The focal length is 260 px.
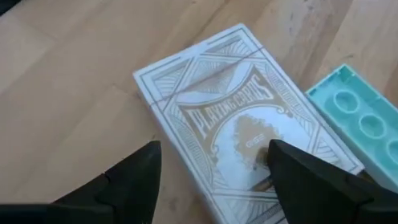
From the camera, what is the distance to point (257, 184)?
4.05 inches

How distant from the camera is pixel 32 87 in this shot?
13.3 cm

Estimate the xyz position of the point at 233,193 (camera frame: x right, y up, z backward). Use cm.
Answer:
(1.3, -3.1, -10.1)

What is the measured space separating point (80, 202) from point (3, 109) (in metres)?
0.103

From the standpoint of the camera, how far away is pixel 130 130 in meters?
0.127

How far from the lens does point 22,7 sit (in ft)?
0.503

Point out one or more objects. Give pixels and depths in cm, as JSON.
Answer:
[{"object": "box", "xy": [248, 129], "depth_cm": 11.1}]

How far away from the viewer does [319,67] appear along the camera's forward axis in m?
0.149

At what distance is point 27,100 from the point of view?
130mm

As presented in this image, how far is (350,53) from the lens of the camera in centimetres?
15.5

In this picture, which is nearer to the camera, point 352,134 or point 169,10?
point 352,134

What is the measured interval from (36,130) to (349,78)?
0.519 ft

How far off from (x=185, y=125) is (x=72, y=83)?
0.229ft

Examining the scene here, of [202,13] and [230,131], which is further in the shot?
[202,13]

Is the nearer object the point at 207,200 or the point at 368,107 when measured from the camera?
the point at 207,200

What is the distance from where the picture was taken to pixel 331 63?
0.151 metres

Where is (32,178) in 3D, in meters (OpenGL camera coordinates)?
(-0.076, -0.030, -0.115)

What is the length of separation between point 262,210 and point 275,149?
0.078 feet
